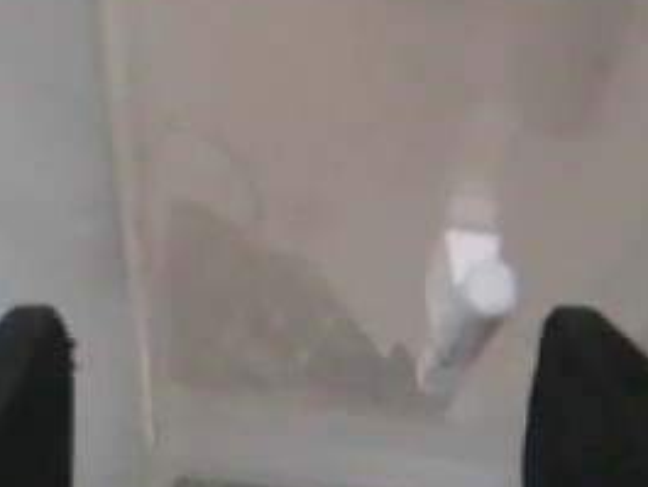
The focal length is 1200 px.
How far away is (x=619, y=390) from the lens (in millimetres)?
99

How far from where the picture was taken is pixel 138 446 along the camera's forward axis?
0.221 m

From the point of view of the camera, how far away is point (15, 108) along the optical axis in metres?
0.114

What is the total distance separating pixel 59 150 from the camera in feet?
0.399

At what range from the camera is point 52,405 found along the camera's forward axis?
0.317 feet

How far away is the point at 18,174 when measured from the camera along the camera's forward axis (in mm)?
125
